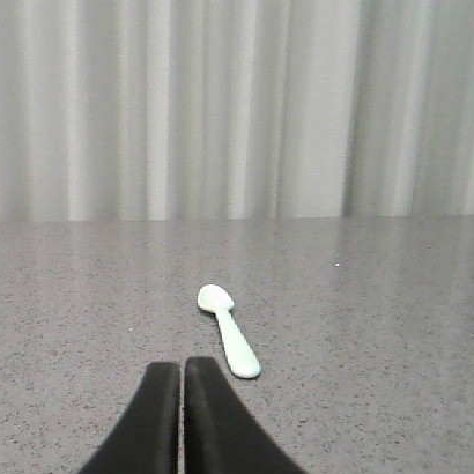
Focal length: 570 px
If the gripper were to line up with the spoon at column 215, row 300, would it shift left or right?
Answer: right
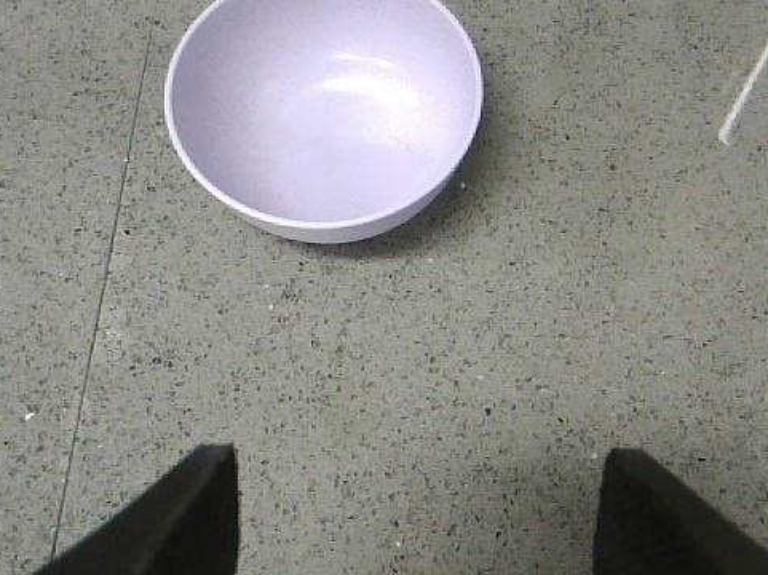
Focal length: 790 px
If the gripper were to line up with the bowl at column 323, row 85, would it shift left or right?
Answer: left
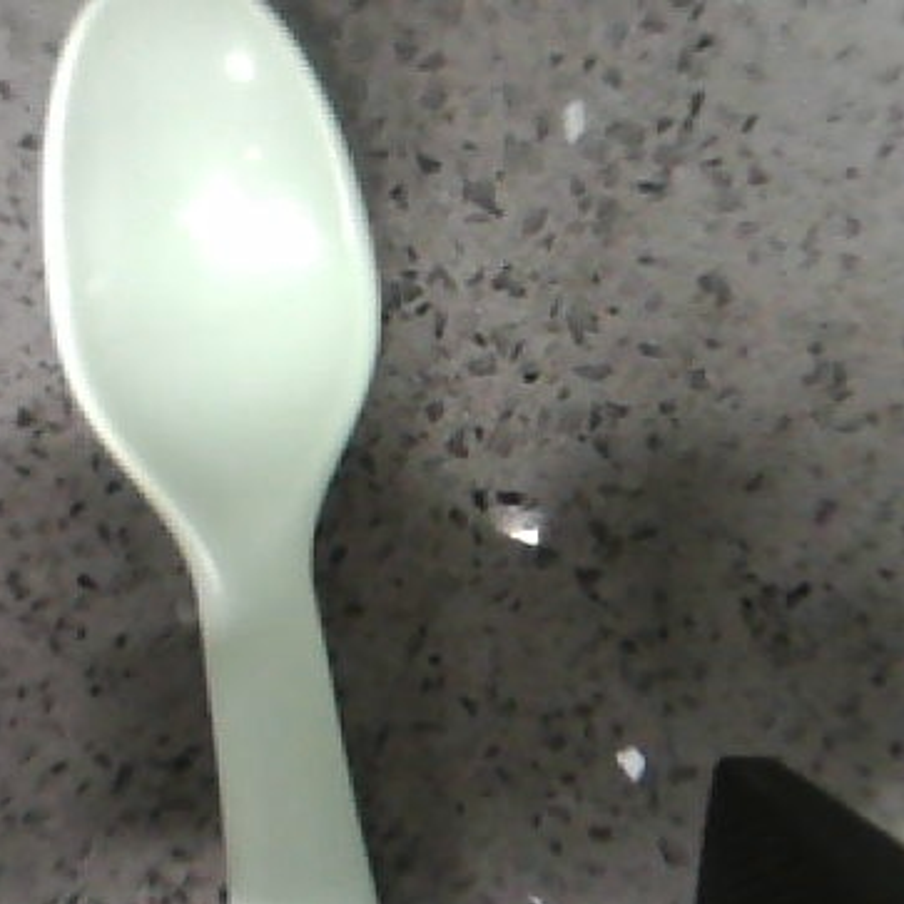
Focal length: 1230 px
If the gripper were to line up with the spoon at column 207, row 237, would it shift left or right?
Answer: left
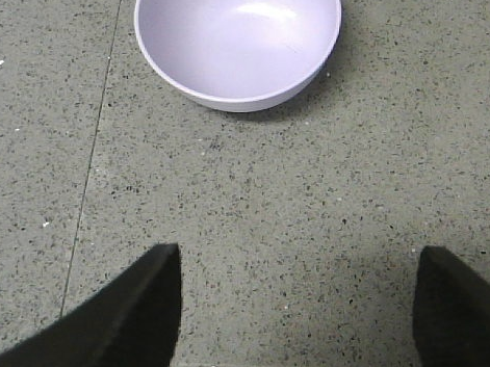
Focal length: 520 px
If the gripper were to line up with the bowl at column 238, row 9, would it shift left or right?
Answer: left
